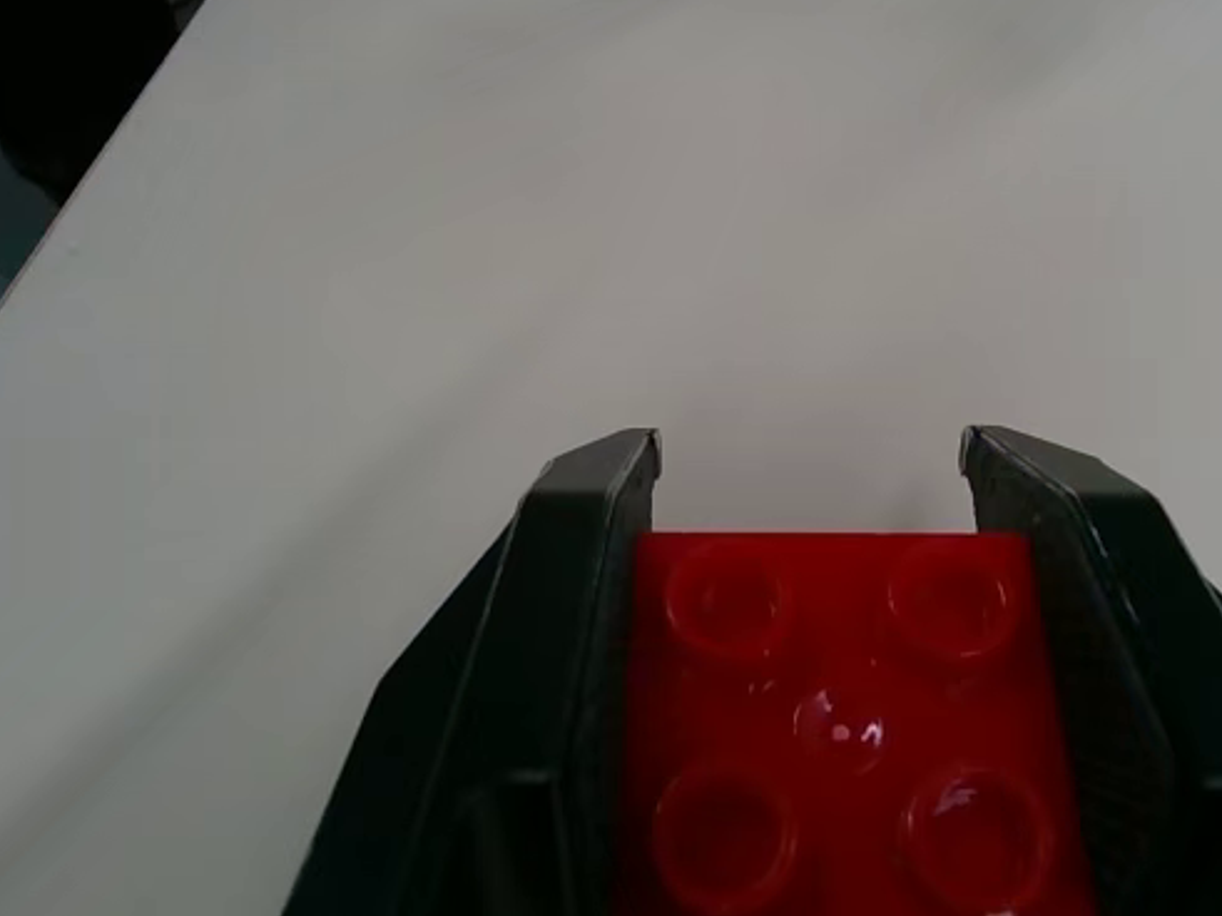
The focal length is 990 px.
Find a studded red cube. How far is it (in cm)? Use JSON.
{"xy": [847, 810], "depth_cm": 6.6}
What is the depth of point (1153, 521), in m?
0.070
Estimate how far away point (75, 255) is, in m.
0.148
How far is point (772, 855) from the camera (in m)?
0.063
